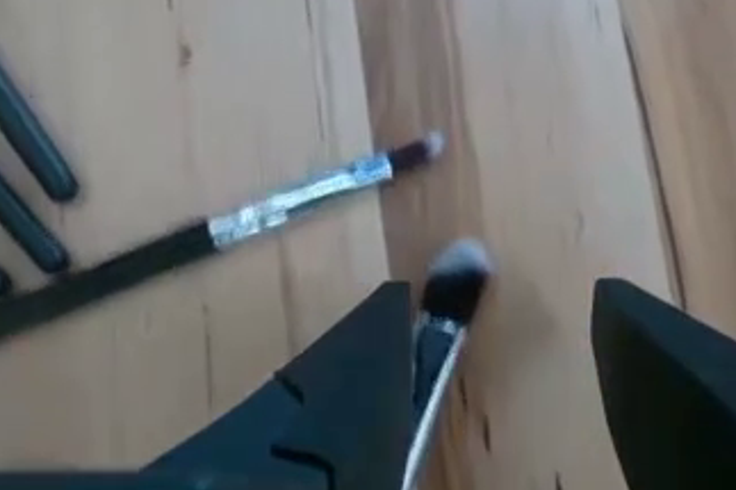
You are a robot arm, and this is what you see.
Is the robot's tool lined up with the thin brush located at (206,238), allowing 2 cm of error?
1. No 2. Yes
1

